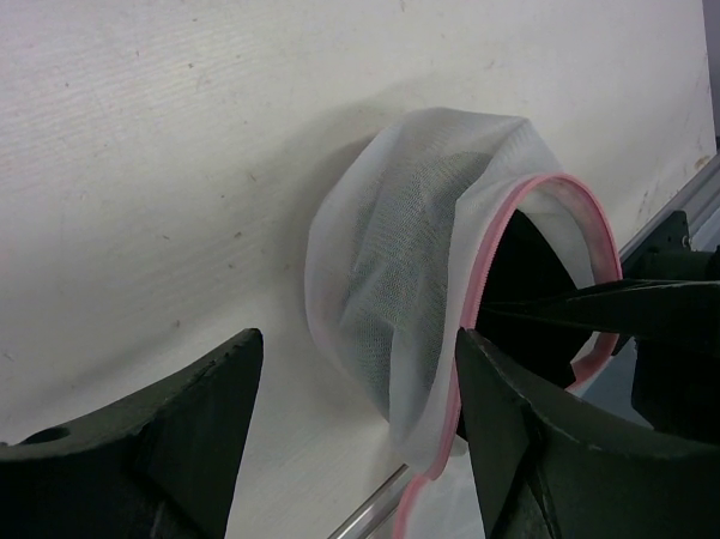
How far would my fingertips travel in a straight line to get to the bag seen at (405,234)?
(A) 6 cm
(B) 3 cm
(C) 1 cm
(D) 13 cm
(A)
